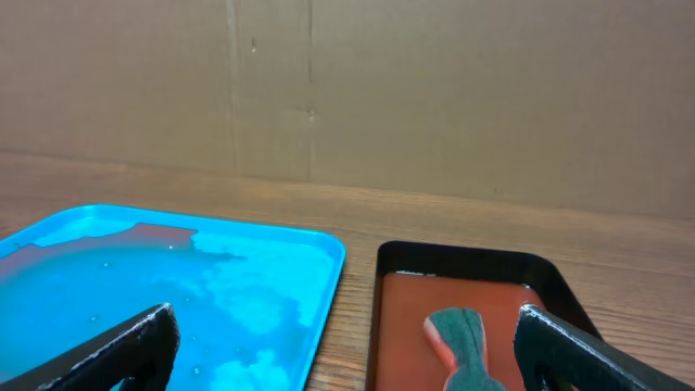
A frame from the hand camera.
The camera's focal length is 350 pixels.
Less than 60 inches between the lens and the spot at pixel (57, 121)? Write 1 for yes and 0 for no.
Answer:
1
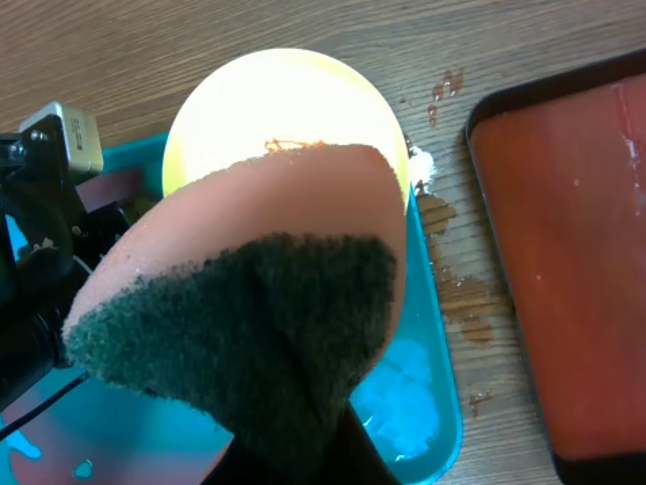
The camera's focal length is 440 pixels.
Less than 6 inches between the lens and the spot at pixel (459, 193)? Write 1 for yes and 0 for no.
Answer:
0
